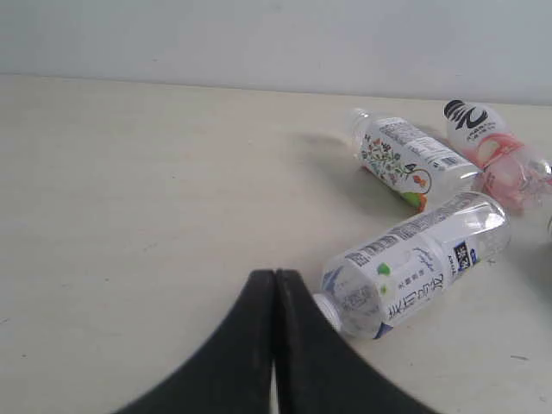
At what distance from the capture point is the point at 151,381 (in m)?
0.273

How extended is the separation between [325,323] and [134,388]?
22.7 centimetres

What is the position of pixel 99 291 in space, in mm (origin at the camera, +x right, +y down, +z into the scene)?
(-132, 79, 324)

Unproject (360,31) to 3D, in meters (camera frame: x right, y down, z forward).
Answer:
(0.131, -0.239, 0.653)

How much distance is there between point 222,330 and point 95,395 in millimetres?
227

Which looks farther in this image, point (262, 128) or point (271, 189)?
point (262, 128)

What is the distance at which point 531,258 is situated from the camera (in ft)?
1.385

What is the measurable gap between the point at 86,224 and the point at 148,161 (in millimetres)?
115

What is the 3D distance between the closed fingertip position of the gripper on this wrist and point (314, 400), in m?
0.059

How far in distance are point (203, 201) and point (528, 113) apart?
0.616 meters

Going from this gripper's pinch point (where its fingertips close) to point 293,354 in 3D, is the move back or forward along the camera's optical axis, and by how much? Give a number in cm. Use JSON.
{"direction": "back", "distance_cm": 4.3}

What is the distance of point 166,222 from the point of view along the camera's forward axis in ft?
1.300

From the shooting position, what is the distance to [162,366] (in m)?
0.283

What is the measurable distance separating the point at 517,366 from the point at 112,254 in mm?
327

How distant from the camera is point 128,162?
0.468m

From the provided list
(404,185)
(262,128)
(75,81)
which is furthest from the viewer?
(75,81)

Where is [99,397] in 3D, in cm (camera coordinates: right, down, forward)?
(-10.6, 12.8, 26.2)

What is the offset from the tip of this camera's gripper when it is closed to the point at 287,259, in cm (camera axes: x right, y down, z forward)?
(1.0, 3.2, 25.7)

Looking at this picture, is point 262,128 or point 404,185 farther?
point 262,128

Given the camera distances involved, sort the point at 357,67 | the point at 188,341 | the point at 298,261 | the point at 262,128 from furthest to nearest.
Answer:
the point at 357,67, the point at 262,128, the point at 298,261, the point at 188,341

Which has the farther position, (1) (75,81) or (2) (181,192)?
(1) (75,81)

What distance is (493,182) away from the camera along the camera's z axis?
48.1cm

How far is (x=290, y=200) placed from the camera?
17.64 inches

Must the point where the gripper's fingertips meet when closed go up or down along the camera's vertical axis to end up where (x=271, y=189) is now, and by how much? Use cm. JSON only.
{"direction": "up", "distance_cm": 3.0}

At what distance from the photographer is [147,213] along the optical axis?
403 millimetres

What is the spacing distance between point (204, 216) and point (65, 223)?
12.1 cm

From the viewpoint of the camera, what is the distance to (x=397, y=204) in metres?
0.467
